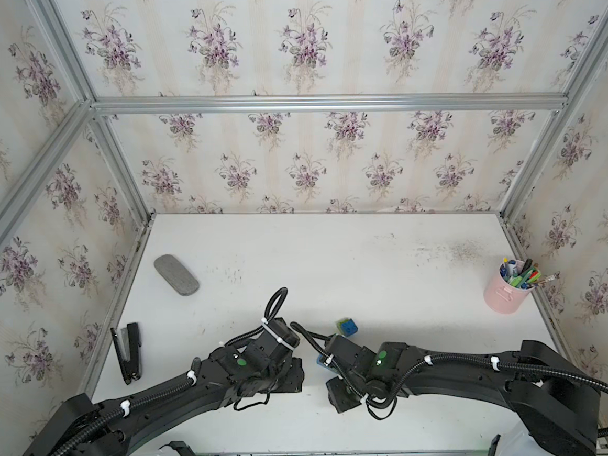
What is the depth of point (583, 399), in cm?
46.3
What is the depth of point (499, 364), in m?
0.49
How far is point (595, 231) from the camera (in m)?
0.91
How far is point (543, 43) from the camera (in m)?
0.89
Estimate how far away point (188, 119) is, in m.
1.01
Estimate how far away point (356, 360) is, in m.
0.66
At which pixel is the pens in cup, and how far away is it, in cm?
(513, 272), 96.3 cm
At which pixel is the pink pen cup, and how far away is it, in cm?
(501, 296), 94.5 cm
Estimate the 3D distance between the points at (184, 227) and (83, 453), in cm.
88.2
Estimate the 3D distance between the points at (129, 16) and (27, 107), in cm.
28.5
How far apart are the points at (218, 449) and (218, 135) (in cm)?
77.7
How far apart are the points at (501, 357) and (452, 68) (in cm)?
73.4
